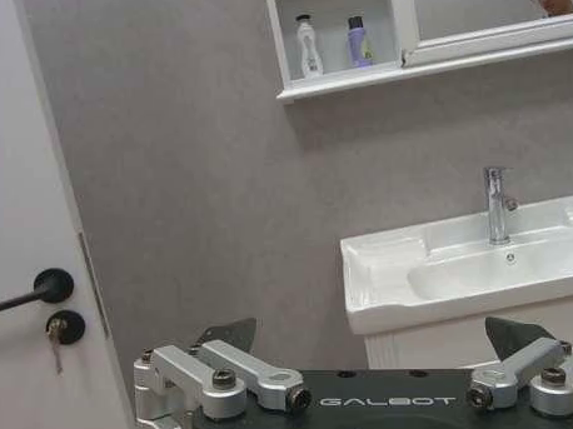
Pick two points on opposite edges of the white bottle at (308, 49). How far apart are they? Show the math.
Real span ~ 3.9 cm
Edges: (301, 15), (314, 77)
Span in pixels = sqrt((314 - 301)**2 + (77 - 15)**2) = 63 px
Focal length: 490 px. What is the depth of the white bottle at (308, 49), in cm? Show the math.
Depth = focal length * real span / span in pixels = 490 * 3.9 / 63 = 30.3 cm
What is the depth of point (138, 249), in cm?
35.6
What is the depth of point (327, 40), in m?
0.34
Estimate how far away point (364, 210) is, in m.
0.36
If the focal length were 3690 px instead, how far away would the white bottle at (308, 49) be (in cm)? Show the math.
Depth = focal length * real span / span in pixels = 3690 * 3.9 / 63 = 228.4 cm
